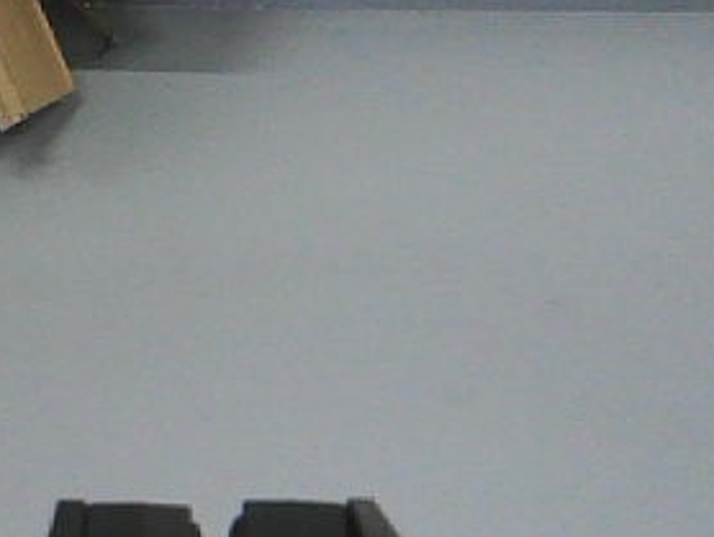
Question: distance from camera to the spot at (630,75)? A rough figure will do.
Answer: 2.1m

Question: distance from camera to the spot at (401,268)? A rough figure will do.
Answer: 1.7m

Question: distance from camera to the spot at (520,50)? A rough figure will do.
Answer: 2.2m

Question: distance from camera to the spot at (597,368)? A rough figure will do.
Answer: 1.5m

Question: distance from camera to the spot at (371,6)? A rough figure will do.
Answer: 2.3m

